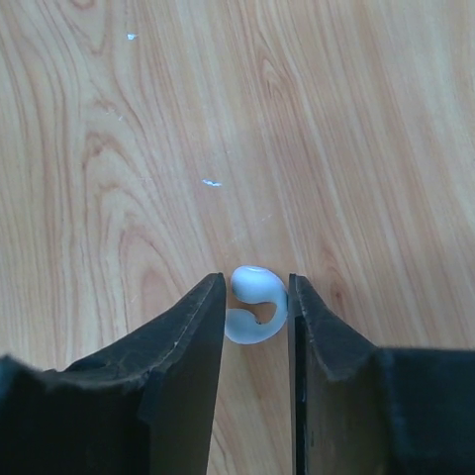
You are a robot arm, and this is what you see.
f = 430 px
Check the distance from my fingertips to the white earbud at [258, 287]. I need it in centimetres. 1.1 centimetres.
